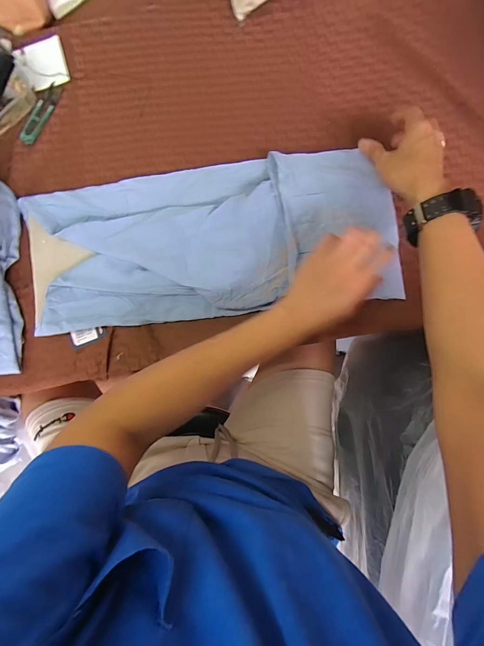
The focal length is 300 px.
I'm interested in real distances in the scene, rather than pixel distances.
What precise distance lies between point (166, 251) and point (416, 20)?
1.602ft

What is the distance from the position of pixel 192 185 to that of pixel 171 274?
138 millimetres

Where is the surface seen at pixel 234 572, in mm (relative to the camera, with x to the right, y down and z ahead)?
(-6, 185, 223)

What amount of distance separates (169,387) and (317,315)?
17.5 centimetres

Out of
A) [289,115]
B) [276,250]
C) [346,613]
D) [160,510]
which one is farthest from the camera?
[289,115]

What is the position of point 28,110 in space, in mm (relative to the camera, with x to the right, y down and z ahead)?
(-337, -336, 476)

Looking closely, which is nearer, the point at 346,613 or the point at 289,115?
the point at 346,613

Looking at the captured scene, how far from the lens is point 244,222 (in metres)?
0.408

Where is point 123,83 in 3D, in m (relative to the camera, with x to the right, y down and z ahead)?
(-0.183, -0.370, 0.466)

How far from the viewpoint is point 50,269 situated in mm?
437

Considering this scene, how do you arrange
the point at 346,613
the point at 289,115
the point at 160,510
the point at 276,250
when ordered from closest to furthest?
1. the point at 346,613
2. the point at 160,510
3. the point at 276,250
4. the point at 289,115

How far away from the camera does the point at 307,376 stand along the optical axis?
49.7 centimetres

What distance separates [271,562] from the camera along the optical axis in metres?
0.230

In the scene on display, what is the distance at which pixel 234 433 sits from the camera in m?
0.532

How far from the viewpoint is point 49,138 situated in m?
0.461

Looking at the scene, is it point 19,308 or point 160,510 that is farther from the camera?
point 19,308

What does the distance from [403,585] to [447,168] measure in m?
0.527

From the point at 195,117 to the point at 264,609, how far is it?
0.575m

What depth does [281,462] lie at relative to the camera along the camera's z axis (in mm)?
475

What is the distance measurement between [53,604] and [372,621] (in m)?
0.195

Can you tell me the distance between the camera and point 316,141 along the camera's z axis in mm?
446

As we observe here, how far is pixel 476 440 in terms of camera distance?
22.7 centimetres

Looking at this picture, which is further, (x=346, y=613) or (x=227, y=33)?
(x=227, y=33)
